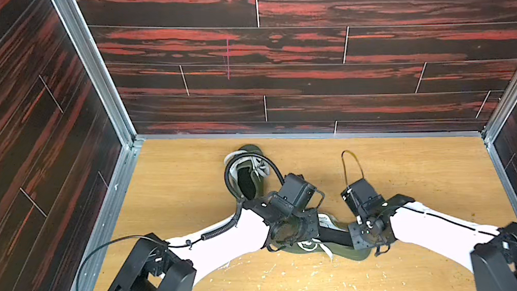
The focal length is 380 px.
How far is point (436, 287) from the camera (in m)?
0.91
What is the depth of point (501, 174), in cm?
118.6
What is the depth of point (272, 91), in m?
1.11
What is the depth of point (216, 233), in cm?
56.1
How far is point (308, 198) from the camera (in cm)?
73.3
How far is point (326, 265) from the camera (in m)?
0.94
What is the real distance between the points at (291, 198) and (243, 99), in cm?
52.9
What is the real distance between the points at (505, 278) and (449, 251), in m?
0.09
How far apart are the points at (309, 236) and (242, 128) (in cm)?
55.5
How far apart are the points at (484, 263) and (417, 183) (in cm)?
63.6
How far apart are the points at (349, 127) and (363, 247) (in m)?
0.51
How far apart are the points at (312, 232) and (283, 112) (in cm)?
49.2
